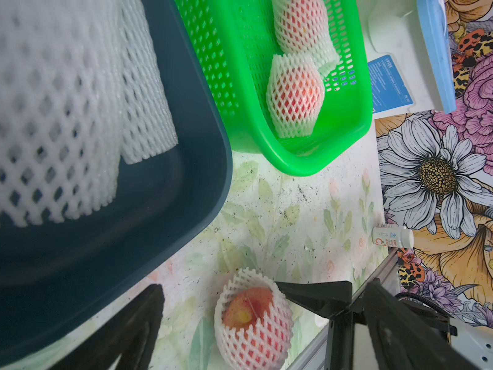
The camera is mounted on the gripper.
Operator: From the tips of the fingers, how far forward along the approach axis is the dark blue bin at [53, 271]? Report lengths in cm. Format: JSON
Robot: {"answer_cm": 2.9}
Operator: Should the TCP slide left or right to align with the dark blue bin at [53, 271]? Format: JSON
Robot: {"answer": "left"}
